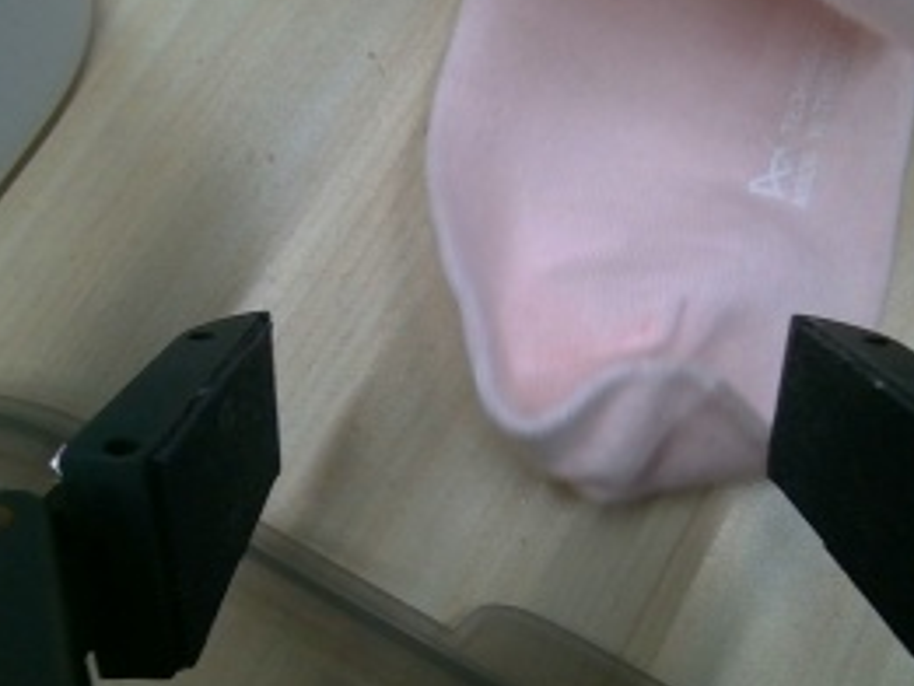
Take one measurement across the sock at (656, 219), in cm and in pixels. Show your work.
True size: about 7.9 cm
Edges: (432, 184), (892, 257)
Size in pixels = sqrt((892 - 432)^2 + (257 - 184)^2) = 466 px
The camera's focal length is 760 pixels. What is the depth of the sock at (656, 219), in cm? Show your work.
Distance from the camera = focal length * true size / size in pixels = 760 * 7.9 / 466 = 12.9 cm
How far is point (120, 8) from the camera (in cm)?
13.2
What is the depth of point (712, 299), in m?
0.12
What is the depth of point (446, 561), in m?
0.12
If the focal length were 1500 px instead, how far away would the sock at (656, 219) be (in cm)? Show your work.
Distance from the camera = focal length * true size / size in pixels = 1500 * 7.9 / 466 = 25.4 cm
